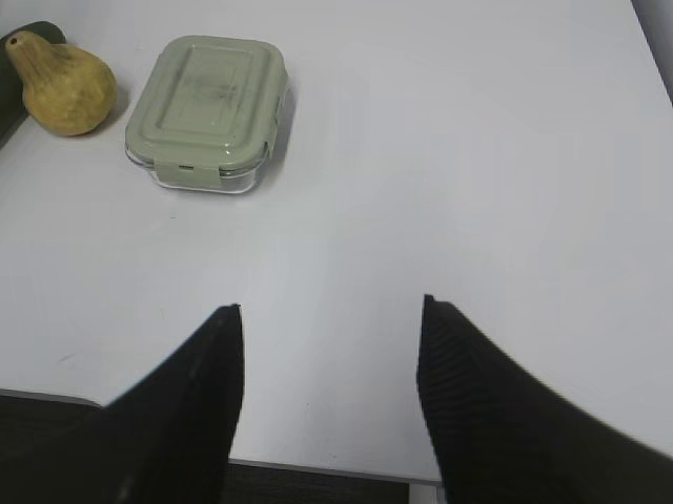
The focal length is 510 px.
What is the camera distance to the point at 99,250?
14.87 inches

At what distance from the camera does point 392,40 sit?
531 mm

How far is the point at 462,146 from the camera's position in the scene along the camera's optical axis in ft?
1.488

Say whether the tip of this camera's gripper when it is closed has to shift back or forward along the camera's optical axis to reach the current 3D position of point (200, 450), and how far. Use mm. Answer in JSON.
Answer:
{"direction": "back", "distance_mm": 36}

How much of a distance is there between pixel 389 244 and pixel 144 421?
12.84 inches

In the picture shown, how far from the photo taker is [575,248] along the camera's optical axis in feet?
1.306

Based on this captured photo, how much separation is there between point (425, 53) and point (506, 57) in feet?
0.268

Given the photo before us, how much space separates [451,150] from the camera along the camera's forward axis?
0.450 metres

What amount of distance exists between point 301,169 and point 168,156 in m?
0.113

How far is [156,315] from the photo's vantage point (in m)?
0.351

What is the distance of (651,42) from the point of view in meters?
0.566

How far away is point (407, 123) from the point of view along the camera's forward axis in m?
0.466

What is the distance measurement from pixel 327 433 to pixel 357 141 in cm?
24.5

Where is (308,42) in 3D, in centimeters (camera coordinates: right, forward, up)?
(-3.1, 52.3, 19.2)

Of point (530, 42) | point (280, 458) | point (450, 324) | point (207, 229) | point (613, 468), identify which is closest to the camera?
point (613, 468)

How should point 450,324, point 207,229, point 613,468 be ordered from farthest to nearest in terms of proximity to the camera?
point 207,229 → point 450,324 → point 613,468

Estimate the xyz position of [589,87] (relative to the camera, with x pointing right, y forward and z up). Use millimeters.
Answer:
(242, 503, 141)

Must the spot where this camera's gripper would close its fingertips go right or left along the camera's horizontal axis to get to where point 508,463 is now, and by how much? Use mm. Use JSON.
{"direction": "right", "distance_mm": 24}

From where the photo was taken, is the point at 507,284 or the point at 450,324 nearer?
the point at 450,324

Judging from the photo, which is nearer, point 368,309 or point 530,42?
point 368,309

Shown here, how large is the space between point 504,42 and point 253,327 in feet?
1.292

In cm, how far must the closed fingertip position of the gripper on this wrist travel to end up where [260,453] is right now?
21.6

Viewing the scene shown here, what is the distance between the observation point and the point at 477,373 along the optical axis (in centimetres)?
8.7

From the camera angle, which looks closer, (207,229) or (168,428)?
(168,428)

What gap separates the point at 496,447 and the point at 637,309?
1.159ft

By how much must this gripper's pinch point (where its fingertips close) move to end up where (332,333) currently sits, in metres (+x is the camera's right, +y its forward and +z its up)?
(-0.003, 0.228, -0.043)

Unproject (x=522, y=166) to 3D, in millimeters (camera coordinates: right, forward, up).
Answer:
(157, 443, 57)
